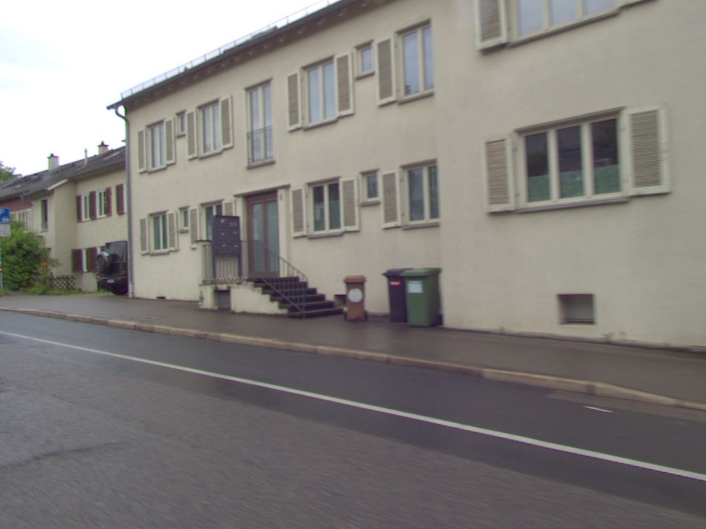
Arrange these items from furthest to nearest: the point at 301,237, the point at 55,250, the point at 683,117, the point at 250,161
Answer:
the point at 55,250 → the point at 250,161 → the point at 301,237 → the point at 683,117

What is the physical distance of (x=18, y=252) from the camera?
26.8 m

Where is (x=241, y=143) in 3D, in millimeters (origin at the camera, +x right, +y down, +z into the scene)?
(-3040, -3212, 16332)

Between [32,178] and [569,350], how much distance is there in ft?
146

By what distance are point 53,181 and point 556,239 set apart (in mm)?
36713

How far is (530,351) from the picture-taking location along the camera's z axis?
29.5ft

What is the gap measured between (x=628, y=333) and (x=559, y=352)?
1.03m

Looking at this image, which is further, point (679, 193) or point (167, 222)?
point (167, 222)

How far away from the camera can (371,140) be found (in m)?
13.2

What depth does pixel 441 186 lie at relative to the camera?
483 inches

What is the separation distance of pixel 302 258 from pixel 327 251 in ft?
2.91

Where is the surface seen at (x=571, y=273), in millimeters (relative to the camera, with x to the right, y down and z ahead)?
(3316, 130, 8945)

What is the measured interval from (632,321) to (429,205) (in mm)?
4953

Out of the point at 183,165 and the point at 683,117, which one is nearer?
the point at 683,117

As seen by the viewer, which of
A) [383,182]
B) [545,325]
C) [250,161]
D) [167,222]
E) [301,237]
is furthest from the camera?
[167,222]

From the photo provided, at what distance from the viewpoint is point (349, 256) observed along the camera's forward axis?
1368 centimetres

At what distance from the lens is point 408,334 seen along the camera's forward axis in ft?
35.0

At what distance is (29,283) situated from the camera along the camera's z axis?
1044 inches

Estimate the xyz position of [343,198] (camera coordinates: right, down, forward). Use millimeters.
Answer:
(-221, -1471, 13684)

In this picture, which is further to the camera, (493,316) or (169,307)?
(169,307)

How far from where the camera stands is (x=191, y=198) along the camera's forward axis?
18005mm

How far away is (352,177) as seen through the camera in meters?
13.6

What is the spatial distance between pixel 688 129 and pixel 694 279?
6.40ft
